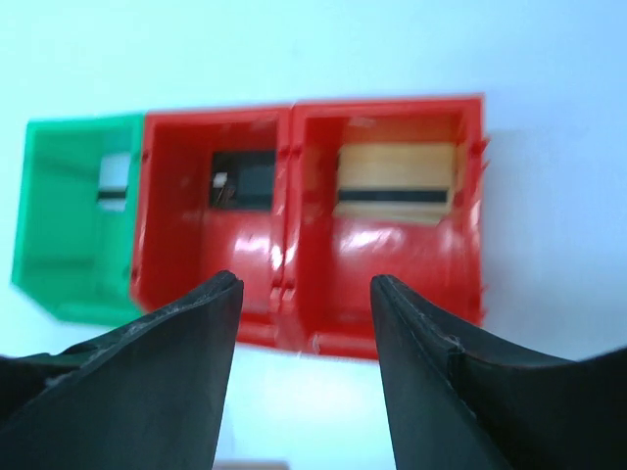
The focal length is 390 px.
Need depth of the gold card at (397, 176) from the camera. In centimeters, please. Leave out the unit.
30.4

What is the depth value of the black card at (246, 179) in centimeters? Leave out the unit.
34.2

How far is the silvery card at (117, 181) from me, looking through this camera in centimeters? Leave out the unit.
37.7

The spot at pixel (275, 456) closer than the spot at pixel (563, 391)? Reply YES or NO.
NO.

